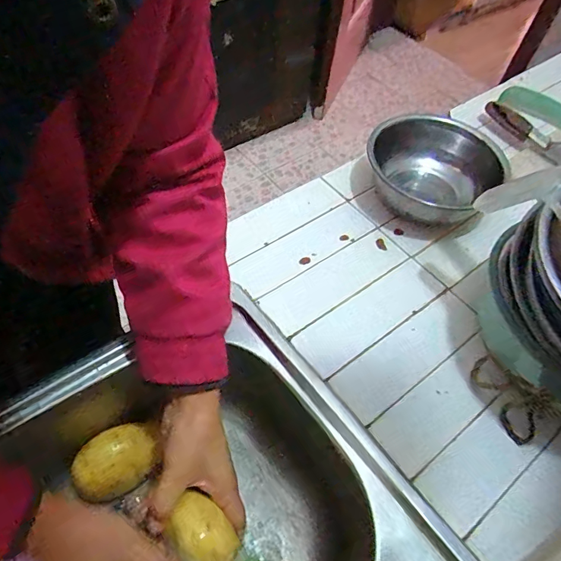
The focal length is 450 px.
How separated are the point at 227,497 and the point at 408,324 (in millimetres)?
275

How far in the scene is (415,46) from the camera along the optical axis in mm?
2222

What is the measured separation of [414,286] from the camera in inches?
22.17

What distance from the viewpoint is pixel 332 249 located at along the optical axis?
0.578 metres

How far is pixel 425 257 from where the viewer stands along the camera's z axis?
57.3cm

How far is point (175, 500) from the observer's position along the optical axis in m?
0.393

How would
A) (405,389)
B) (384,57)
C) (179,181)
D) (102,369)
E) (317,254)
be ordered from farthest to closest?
(384,57), (317,254), (405,389), (102,369), (179,181)

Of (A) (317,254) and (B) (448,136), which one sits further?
(B) (448,136)

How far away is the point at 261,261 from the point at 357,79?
1817 millimetres

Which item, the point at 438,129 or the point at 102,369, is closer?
the point at 102,369

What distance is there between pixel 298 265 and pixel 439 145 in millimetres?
285

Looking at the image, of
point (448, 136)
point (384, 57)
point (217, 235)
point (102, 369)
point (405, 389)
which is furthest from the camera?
point (384, 57)

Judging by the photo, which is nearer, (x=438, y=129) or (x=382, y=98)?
(x=438, y=129)

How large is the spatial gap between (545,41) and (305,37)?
84.6 cm

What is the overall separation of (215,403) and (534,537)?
0.348 metres

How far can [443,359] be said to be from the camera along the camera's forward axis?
1.631ft

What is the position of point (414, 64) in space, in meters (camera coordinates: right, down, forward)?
(0.650, -1.050, 2.175)

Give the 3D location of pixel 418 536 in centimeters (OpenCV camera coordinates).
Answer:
(11.8, 22.0, 38.4)

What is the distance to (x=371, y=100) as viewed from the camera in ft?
6.608

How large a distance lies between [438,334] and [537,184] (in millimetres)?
187

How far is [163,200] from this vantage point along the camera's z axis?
359 millimetres

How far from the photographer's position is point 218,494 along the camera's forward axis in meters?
0.397

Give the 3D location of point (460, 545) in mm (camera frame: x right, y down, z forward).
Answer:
(153, 225, 382)
